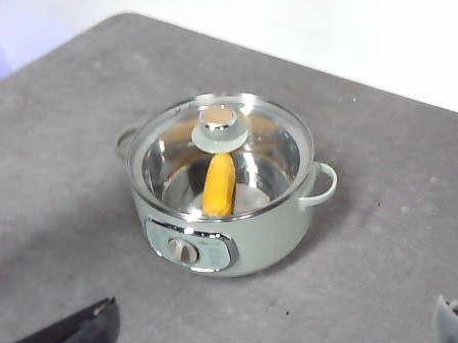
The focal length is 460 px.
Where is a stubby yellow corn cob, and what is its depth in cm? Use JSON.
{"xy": [219, 183], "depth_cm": 61.6}
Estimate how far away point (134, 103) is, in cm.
86.5
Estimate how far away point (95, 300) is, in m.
0.604
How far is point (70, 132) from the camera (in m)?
0.811
